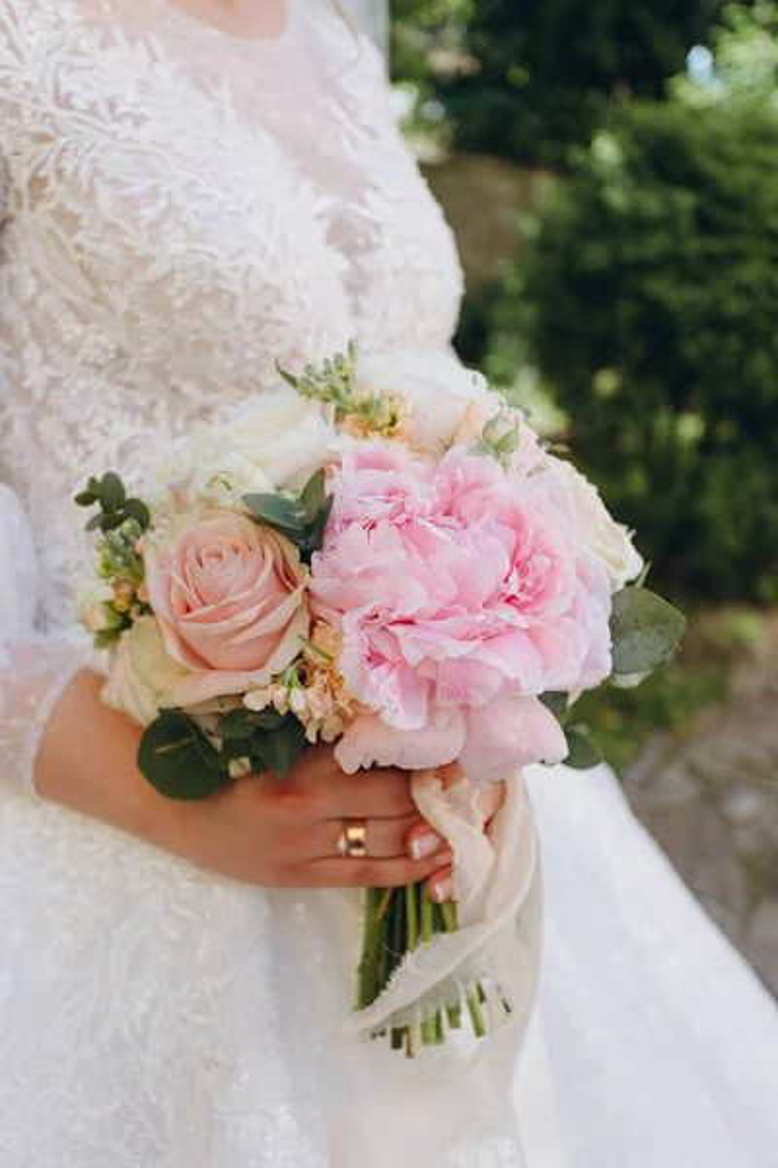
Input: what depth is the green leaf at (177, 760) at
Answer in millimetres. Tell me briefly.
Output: Close to 782 mm.
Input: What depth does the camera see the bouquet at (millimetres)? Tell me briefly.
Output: Approximately 699 mm.
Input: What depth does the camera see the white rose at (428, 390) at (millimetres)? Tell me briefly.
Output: Roughly 770 mm from the viewpoint.
